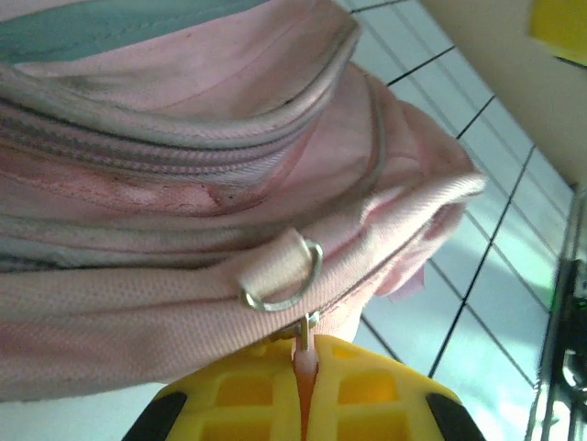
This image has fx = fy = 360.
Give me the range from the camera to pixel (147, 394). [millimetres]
roughly 168 millimetres
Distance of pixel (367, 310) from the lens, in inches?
roughly 10.1 inches
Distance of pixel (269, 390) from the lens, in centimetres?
roughly 7.2 centimetres
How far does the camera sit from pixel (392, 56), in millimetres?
roughly 441 millimetres
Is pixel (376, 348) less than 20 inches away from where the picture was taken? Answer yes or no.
yes
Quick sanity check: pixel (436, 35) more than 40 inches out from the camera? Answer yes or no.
no
